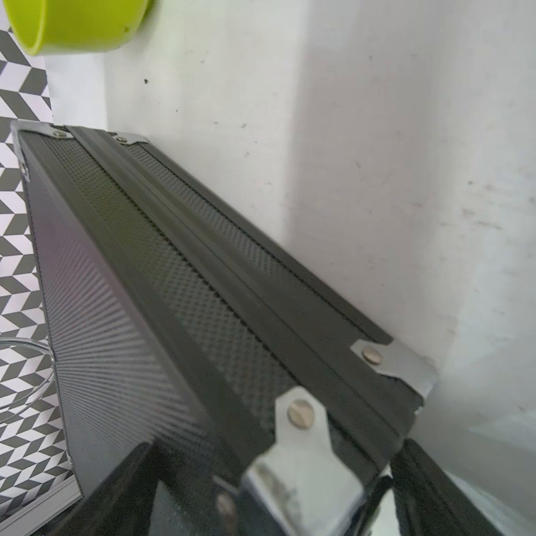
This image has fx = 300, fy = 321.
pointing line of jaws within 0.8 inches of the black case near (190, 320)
No.
